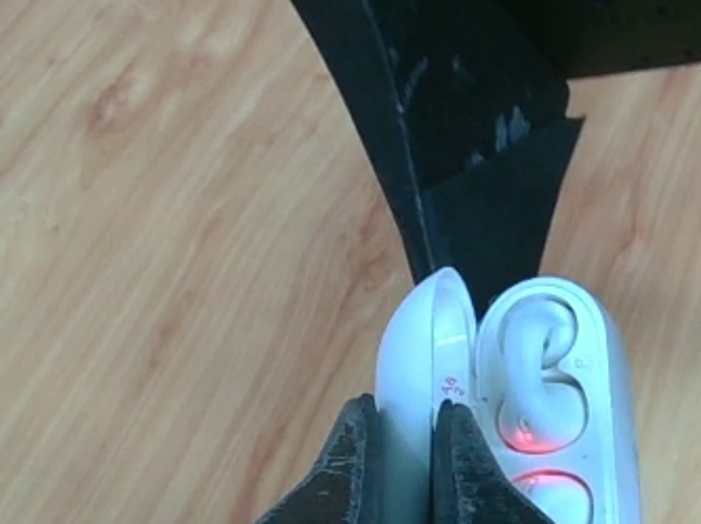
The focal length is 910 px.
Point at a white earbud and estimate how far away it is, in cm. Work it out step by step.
Pixel: (544, 400)
Opposite edges: (542, 297), (542, 453)
Span in pixels = 453 − 297 = 156 px
Physical span ≈ 2.7 cm
Depth = focal length × physical span ÷ span in pixels = 910 × 2.7 ÷ 156 = 15.8 cm
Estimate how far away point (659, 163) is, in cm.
47.0
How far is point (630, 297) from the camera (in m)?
0.432
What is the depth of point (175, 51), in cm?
54.3
